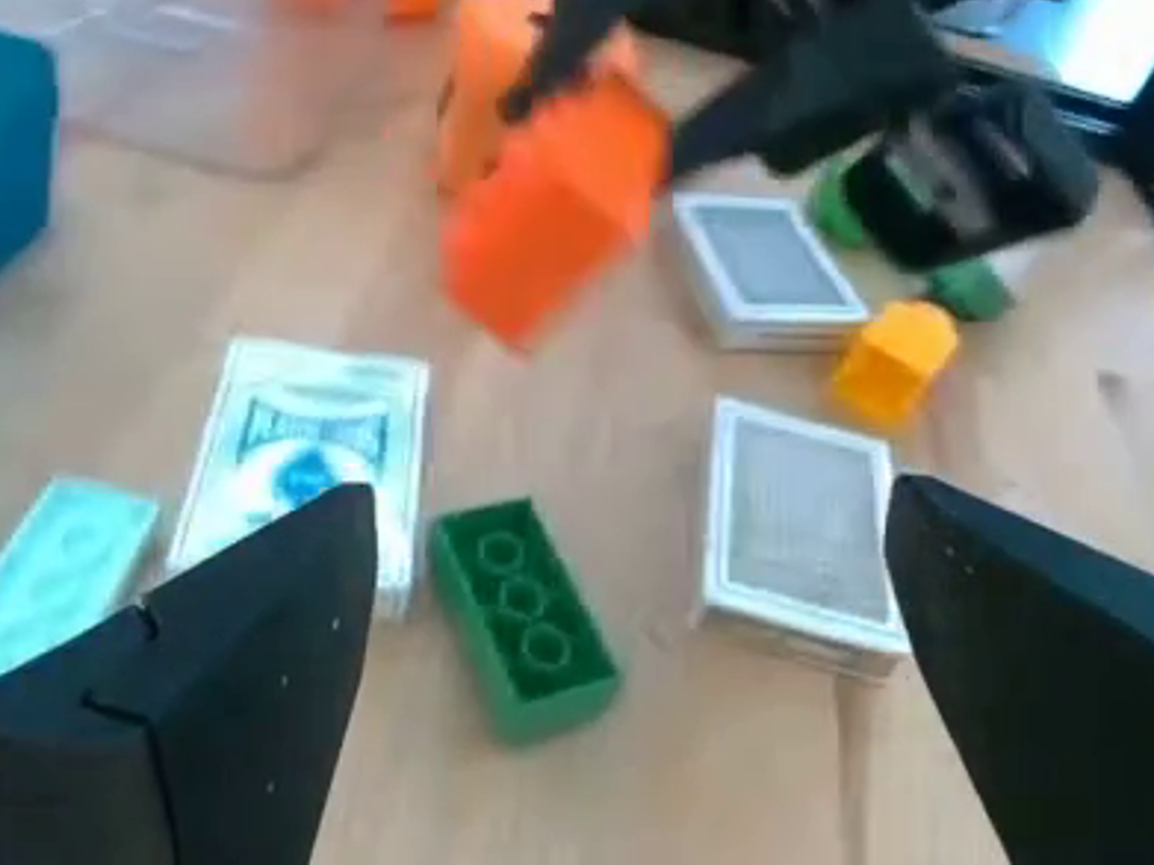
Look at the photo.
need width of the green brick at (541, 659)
3.5 centimetres

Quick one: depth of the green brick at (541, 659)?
26.2 centimetres

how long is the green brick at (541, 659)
6.6 centimetres

